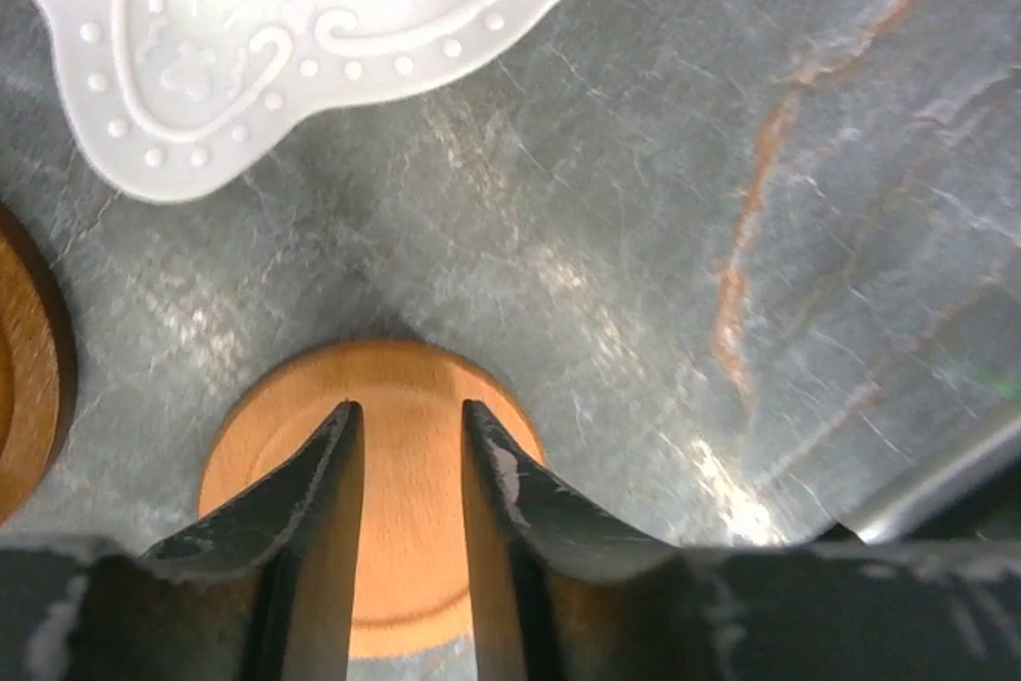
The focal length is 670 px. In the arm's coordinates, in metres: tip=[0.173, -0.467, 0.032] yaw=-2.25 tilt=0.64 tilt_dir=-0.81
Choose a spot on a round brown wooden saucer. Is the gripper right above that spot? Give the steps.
Round brown wooden saucer: pixel (410, 532)
Spot straight below the gripper: (404, 395)
Gap right in the picture ~ 0.002 m
Gap up in the picture ~ -0.039 m
Picture right, in the arm's axes = (cos(yaw), sin(yaw)) = (cos(-2.25), sin(-2.25)) = (-0.628, -0.778)
Picture up, in the arm's axes = (-sin(yaw), cos(yaw)) = (0.778, -0.628)
Move = gap right * picture right + gap up * picture up = 0.002 * (-0.628, -0.778) + (-0.039) * (0.778, -0.628) = (-0.032, 0.023) m
New position = tip + move = (0.173, -0.467) + (-0.032, 0.023) = (0.141, -0.444) m
Length of the move = sqrt((-0.032)**2 + 0.023**2) = 0.039 m
Lined up (within 0.02 m)? 0.039 >= 0.02, so no
